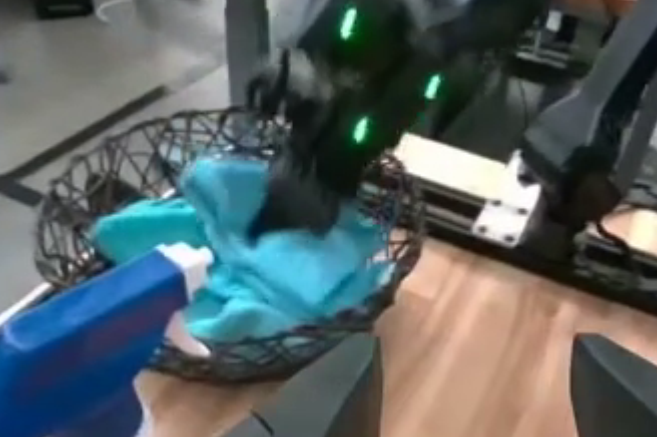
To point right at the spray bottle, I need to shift 132 mm to the left and 56 mm down.
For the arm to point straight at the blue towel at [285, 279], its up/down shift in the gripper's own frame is 130 mm down.
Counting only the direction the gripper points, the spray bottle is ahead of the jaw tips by 84 mm.
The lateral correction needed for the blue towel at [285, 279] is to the left.
